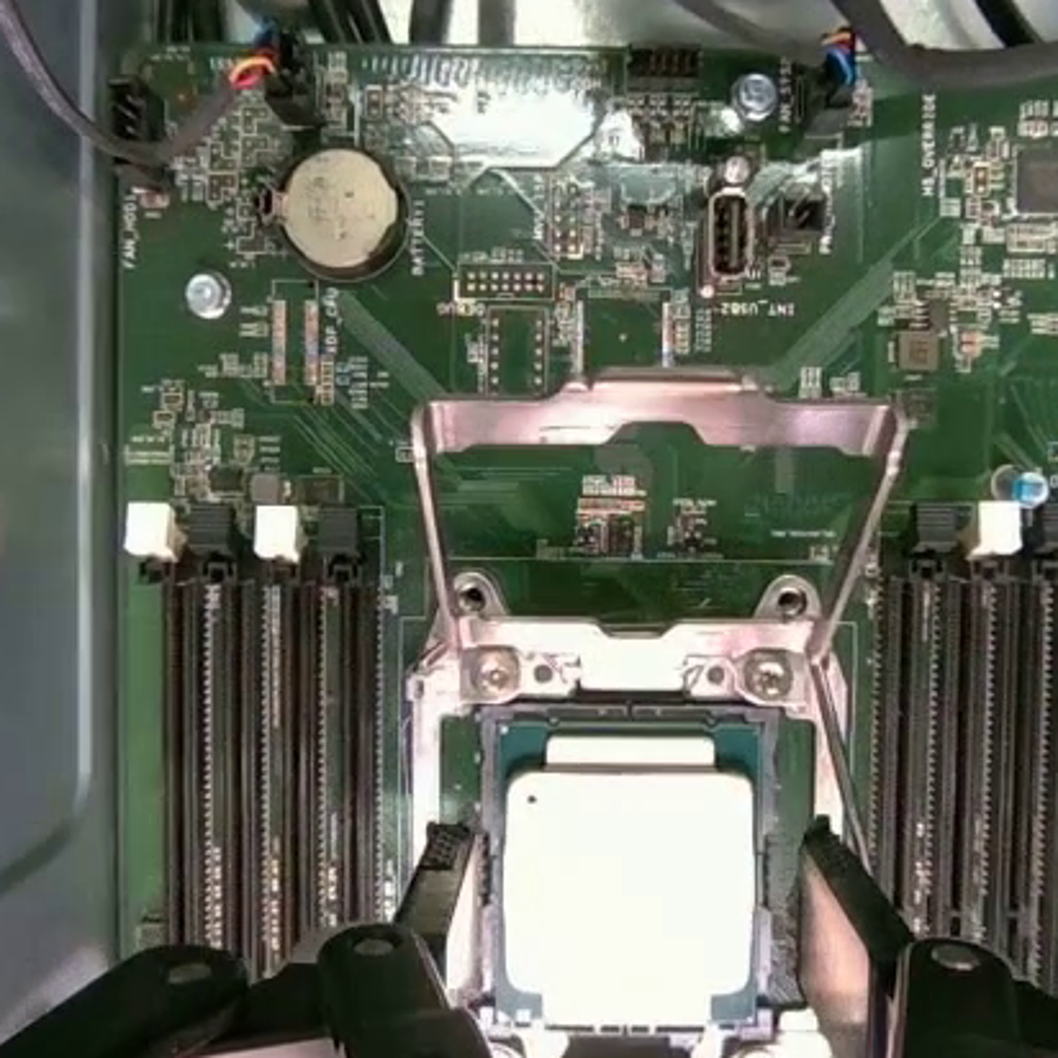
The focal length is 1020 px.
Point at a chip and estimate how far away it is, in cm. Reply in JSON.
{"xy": [1046, 170], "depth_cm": 17.6}
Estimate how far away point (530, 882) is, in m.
0.172
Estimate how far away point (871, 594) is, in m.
0.177
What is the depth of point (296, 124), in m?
0.175
